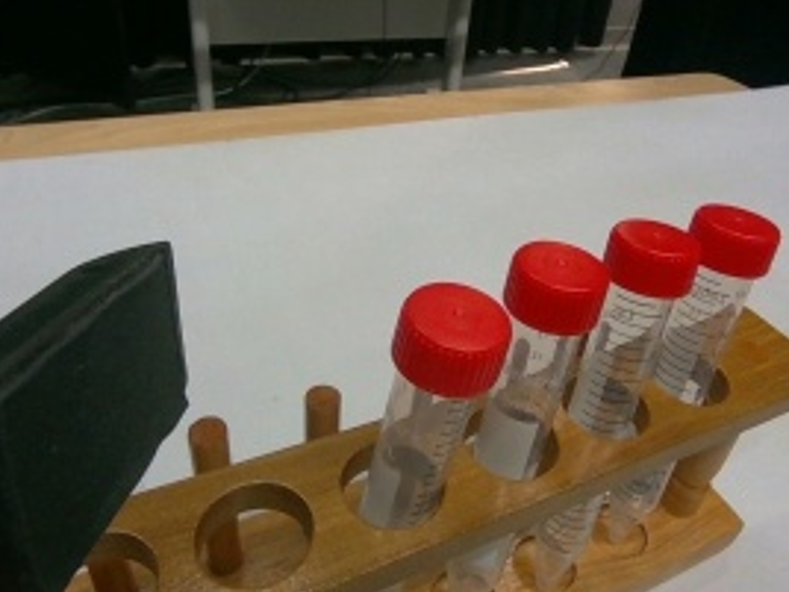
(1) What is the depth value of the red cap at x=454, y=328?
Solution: 11.1 cm
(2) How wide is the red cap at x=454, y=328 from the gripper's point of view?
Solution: 1.9 cm
